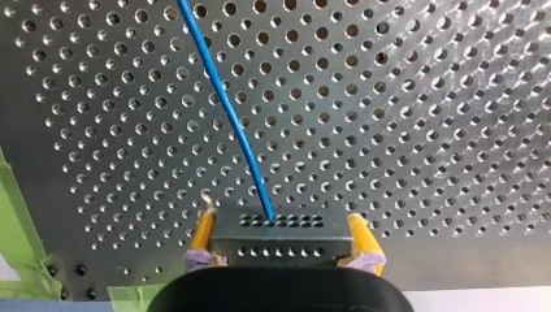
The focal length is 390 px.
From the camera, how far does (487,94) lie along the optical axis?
0.28m

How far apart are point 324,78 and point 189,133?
0.11 m

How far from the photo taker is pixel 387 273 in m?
0.36

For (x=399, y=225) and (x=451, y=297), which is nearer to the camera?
(x=399, y=225)

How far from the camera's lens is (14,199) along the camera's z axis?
1.106 feet

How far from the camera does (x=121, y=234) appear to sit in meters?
0.35

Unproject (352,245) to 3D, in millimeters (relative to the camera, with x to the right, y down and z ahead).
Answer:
(22, 23, 115)

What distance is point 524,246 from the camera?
33.9 cm

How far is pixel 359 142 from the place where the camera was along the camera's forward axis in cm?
30.1

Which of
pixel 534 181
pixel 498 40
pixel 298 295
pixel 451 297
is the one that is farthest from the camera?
pixel 451 297

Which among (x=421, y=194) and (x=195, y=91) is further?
(x=421, y=194)

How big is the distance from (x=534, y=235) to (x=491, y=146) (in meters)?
0.10

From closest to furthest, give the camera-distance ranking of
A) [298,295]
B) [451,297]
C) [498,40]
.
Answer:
[298,295] → [498,40] → [451,297]

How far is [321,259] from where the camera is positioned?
117 mm

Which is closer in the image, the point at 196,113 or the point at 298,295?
the point at 298,295

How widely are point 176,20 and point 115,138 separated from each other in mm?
105

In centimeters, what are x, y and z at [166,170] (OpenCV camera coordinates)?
(-9.0, 0.3, 31.8)

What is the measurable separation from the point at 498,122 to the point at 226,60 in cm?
20.3

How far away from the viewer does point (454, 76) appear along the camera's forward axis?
27.5 cm

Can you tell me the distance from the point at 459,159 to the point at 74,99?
296 millimetres

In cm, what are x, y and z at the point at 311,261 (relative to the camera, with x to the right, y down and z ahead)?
(1.0, 2.9, 11.8)

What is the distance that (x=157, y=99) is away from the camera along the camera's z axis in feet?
0.95

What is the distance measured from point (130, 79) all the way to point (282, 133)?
119 millimetres
